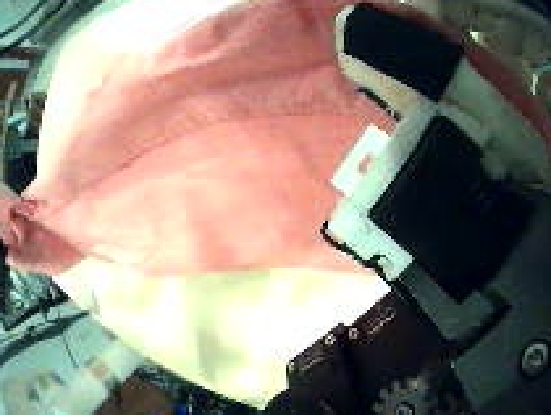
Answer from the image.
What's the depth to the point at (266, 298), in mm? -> around 232 mm
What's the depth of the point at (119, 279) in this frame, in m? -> around 0.289 m
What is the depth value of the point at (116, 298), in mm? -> around 300 mm
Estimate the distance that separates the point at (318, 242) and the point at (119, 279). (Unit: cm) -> around 36.1 cm
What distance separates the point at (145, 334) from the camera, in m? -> around 0.299 m
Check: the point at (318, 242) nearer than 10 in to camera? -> yes
